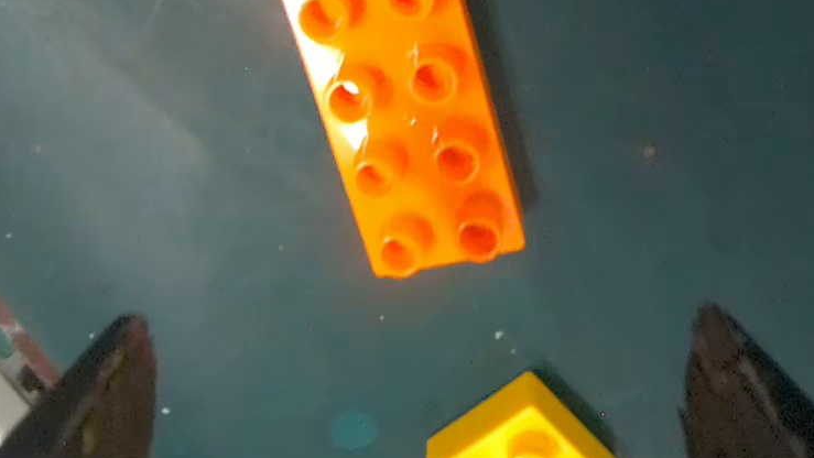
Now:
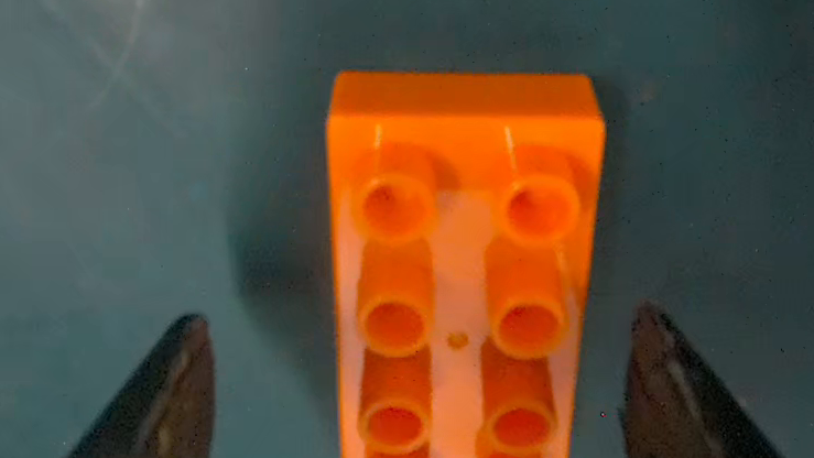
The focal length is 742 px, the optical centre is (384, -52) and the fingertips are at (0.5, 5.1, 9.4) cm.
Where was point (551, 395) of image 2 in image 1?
[466, 133]
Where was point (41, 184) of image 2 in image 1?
[136, 70]
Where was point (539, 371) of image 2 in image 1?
[449, 115]
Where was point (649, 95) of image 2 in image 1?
out of view
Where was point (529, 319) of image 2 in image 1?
[429, 76]
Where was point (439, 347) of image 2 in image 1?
[379, 112]
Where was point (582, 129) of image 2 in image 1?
out of view
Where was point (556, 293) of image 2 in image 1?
[442, 54]
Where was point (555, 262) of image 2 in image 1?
[433, 31]
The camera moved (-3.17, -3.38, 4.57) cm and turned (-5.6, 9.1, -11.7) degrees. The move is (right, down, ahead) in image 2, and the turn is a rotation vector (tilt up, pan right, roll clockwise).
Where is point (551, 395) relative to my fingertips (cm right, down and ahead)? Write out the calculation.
Same point in image 1: (466, 133)
Lens distortion: small
Without the rotation = (466, 133) rotated by (5.6, -9.1, 11.7) degrees = (317, 58)
Parallax in y = 58 - 395 = -337 px
Pixels from centre = 58 - (-52) = 110 px
Depth = (focal length × move down - pixels from centre × move ahead) / parallax = (742 × (-3.38) - 110 × 4.57) / (-337) = (-2507.96 - 502.7) / (-337) = -3010.66 / (-337) = 8.9 cm
Right of the camera ≈ 2.0 cm
Down from the camera ≈ 5.0 cm
Offset = (right, down, depth) - fingertips = (2.0, 5.0, 8.9) - (0.5, 5.1, 9.4) = (1.5, -0.1, -0.5) cm
Between the fingers? yes
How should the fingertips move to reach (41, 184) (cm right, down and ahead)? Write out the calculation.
Same point in image 1: (136, 70)
Lens distortion: small
Without the rotation = (136, 70) rotated by (5.6, -9.1, 11.7) degrees = (-14, -66)
Parallax in y = -66 - 184 = -250 px
Pixels from centre = -66 - (-52) = -14 px
Depth = (focal length × move down - pixels from centre × move ahead) / parallax = (742 × (-3.38) - (-14) × 4.57) / (-250) = (-2507.96 - (-63.98)) / (-250) = -2443.98 / (-250) = 9.8 cm
Right of the camera ≈ -4.5 cm
Down from the camera ≈ 2.9 cm
Offset = (right, down, depth) - fingertips = (-4.5, 2.9, 9.8) - (0.5, 5.1, 9.4) = (-5.0, -2.2, 0.4) cm
Between the fingers? no
